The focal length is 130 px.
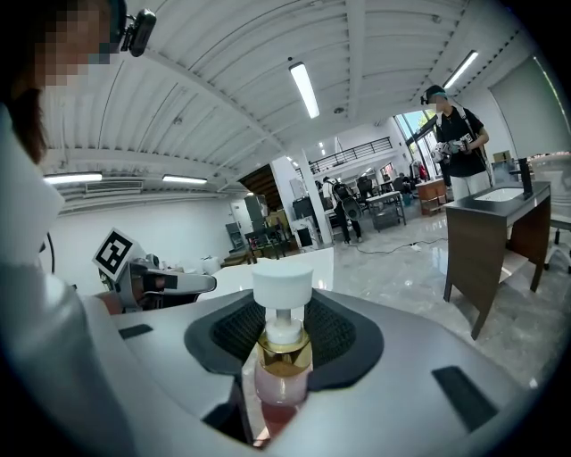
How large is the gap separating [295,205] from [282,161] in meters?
1.90

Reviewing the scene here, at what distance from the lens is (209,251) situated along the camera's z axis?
13.478 feet

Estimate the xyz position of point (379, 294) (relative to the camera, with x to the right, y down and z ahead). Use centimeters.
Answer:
(92.9, 70.0, 109.8)

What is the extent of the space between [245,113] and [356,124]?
2638 mm

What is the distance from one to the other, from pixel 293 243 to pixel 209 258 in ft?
8.85

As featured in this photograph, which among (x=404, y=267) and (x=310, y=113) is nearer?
(x=404, y=267)

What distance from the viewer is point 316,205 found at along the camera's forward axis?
3.34 metres

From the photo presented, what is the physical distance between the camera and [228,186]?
4.75 meters

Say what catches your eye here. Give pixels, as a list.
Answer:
- bottle [283,364]

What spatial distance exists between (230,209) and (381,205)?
217.82 inches

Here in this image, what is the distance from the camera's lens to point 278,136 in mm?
2917

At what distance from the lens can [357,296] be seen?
3.991 ft

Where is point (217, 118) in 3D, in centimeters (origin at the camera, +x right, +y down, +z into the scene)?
(-114.0, -176.2, 174.8)

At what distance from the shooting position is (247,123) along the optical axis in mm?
1977

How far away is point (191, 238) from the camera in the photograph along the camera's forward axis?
11.949ft

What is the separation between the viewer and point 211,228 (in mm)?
4419

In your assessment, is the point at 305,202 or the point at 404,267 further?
the point at 305,202
